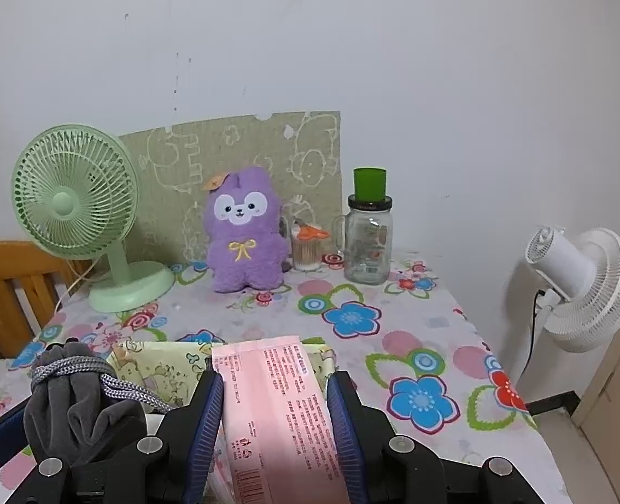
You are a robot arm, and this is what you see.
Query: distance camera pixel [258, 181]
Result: Pixel [258, 181] sits about 60 centimetres away.
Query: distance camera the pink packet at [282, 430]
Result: The pink packet at [282, 430] sits about 11 centimetres away.
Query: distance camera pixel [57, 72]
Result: Pixel [57, 72] sits about 49 centimetres away.
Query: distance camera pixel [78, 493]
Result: Pixel [78, 493] sits about 5 centimetres away.
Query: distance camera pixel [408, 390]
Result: Pixel [408, 390] sits about 35 centimetres away.
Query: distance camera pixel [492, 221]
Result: Pixel [492, 221] sits about 70 centimetres away.
